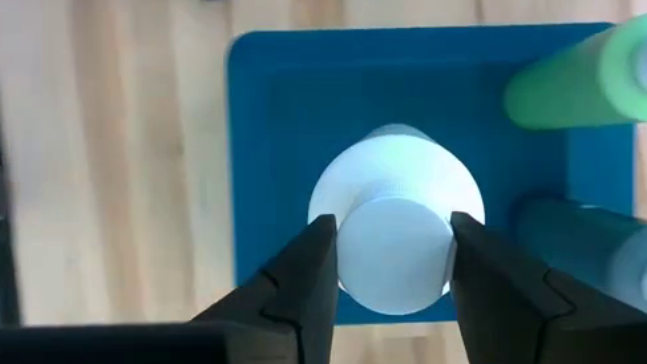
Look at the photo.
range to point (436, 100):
12.7 in
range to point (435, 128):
12.8 in
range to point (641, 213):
12.5 in
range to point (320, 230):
3.7 in
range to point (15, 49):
13.6 in
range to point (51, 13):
13.5 in
